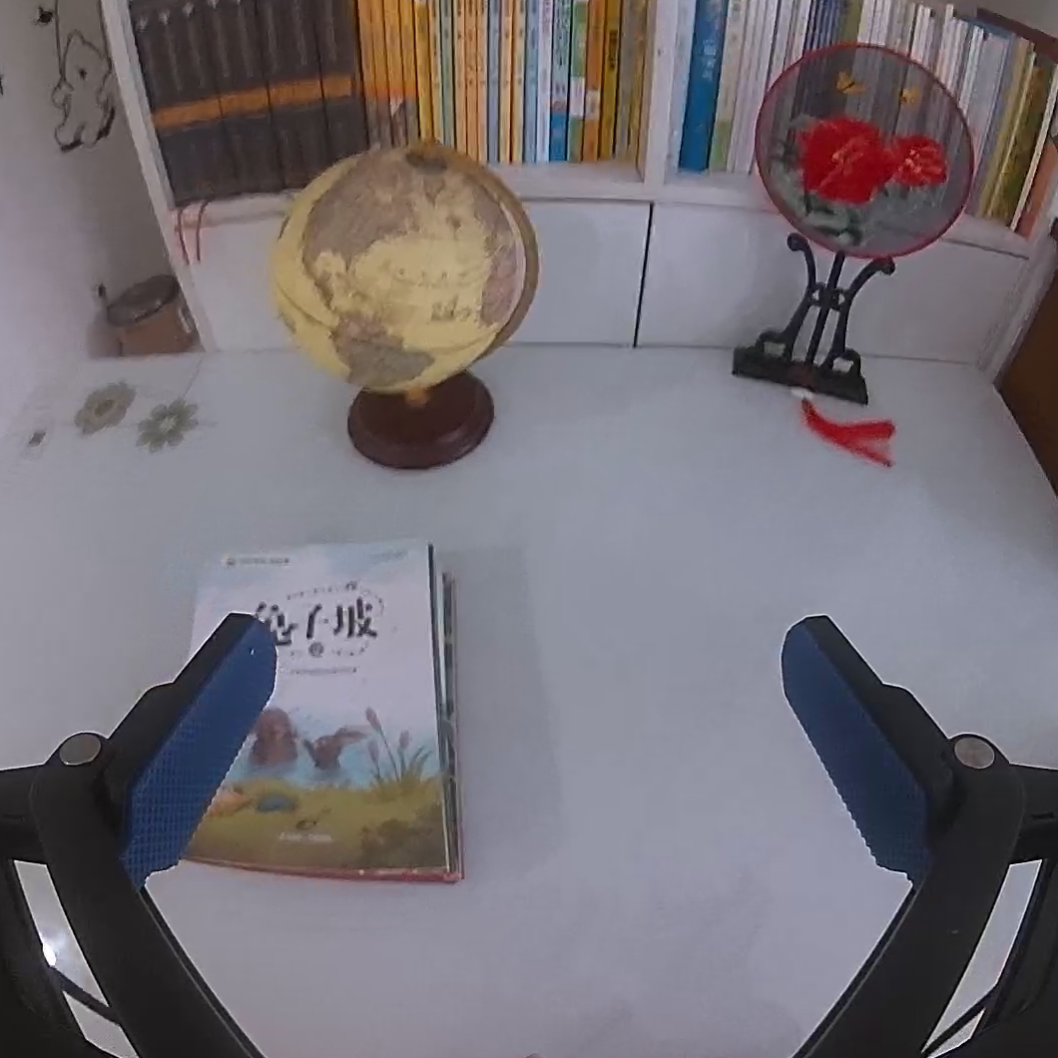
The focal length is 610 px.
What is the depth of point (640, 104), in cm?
49.9
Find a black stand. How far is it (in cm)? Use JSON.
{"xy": [823, 325], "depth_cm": 57.8}
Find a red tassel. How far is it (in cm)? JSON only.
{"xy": [855, 437], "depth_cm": 56.1}
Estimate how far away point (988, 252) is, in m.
0.532
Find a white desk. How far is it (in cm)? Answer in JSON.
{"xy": [681, 577], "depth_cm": 46.4}
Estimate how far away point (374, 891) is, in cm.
30.1
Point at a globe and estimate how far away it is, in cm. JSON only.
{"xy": [401, 277], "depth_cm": 38.2}
